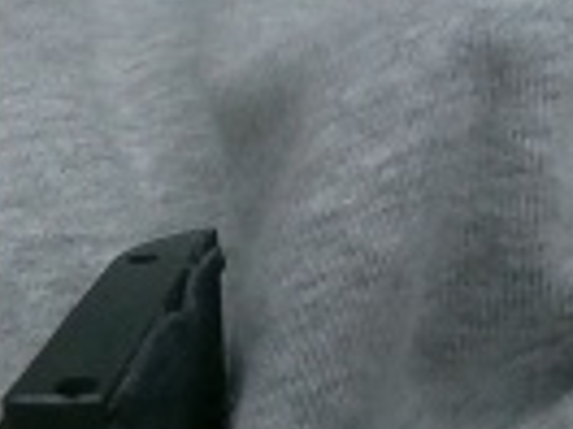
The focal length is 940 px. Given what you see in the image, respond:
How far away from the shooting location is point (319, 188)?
94 millimetres

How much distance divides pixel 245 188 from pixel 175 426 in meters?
0.032

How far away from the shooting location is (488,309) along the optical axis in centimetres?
9.1

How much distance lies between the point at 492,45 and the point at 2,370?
0.061 meters

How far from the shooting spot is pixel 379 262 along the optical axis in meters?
0.091

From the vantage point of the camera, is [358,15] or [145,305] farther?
[358,15]

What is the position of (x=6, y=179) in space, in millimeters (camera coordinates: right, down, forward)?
(-31, -4, 108)

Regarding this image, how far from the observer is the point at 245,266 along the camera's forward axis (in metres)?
0.099

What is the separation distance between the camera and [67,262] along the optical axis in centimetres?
10.1

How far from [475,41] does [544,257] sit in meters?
0.024

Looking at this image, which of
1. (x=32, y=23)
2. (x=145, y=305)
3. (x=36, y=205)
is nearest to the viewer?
(x=145, y=305)

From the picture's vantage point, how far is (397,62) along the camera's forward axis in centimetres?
9.7

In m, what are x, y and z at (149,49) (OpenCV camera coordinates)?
(-0.017, -0.021, 0.125)

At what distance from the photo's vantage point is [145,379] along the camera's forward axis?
74mm

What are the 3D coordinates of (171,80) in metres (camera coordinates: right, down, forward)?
(-0.014, -0.017, 0.120)

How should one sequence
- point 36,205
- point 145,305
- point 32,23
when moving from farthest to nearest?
point 32,23, point 36,205, point 145,305

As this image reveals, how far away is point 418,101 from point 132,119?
0.038 metres

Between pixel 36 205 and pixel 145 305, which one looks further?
pixel 36 205

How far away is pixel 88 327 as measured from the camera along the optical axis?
79 millimetres

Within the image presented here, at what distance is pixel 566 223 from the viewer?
94 millimetres

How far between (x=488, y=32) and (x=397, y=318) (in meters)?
0.031
